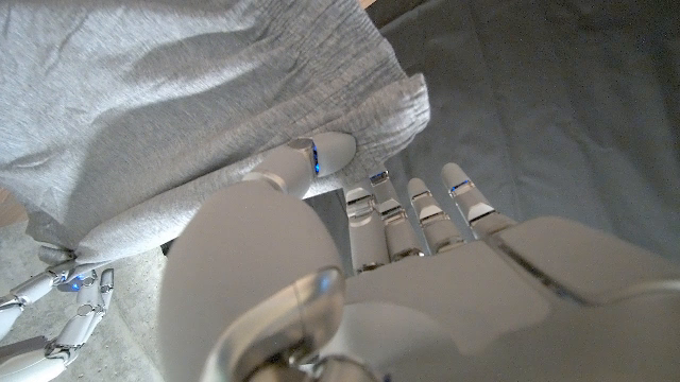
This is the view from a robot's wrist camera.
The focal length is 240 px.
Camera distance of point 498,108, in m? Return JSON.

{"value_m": 0.486}

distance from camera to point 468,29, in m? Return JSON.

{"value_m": 0.472}

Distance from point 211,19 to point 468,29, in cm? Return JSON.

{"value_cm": 51.1}

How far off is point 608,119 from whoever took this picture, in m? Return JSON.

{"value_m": 0.438}

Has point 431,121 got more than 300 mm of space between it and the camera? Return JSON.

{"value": true}

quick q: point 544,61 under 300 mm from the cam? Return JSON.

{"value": false}

